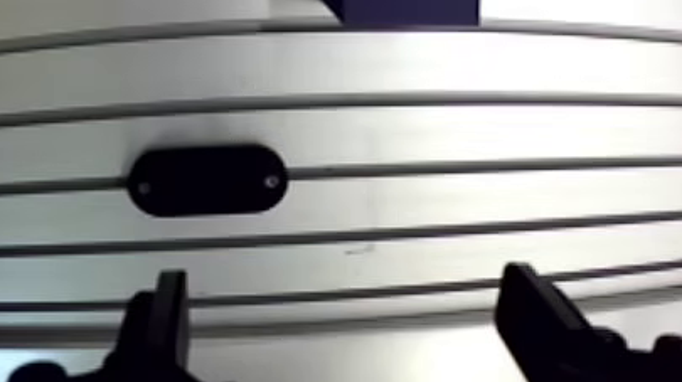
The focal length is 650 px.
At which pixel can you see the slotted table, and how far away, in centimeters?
(500, 61), 41.7 centimeters

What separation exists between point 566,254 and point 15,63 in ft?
1.403

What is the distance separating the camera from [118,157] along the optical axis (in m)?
0.403

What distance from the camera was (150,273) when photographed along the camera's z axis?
44.4cm

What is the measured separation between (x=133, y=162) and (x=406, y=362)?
267mm

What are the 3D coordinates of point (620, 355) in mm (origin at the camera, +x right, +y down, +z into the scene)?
(62, 35, 129)

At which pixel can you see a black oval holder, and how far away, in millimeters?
(206,180), 407 millimeters

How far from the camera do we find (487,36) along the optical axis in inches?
16.07

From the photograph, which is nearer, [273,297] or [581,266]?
[273,297]

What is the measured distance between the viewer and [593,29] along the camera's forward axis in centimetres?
42.3

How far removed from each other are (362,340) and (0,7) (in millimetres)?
353

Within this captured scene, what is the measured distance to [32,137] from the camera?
15.18 inches

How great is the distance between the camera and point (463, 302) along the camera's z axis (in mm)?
501

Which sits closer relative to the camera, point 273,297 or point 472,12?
point 472,12

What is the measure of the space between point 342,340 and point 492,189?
16.1cm

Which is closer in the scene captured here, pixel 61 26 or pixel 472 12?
pixel 472 12

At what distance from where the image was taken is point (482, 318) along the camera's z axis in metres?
0.506

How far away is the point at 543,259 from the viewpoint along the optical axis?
0.496 m

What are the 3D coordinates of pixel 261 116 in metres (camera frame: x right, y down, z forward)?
(-0.050, -0.047, 0.408)
